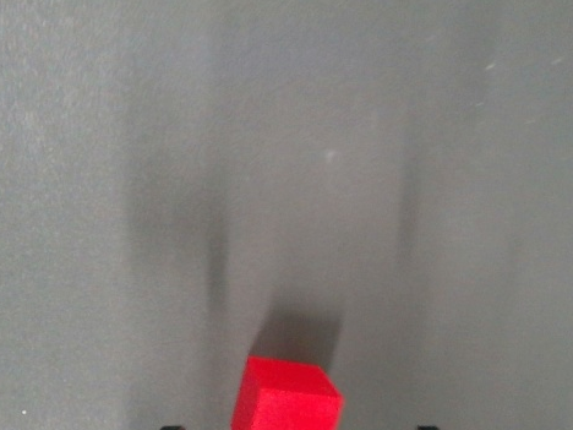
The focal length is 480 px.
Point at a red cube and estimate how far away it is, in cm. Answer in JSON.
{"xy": [287, 413], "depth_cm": 18.3}
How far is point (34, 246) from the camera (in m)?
0.17
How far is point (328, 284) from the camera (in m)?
0.21
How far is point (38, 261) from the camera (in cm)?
17.6
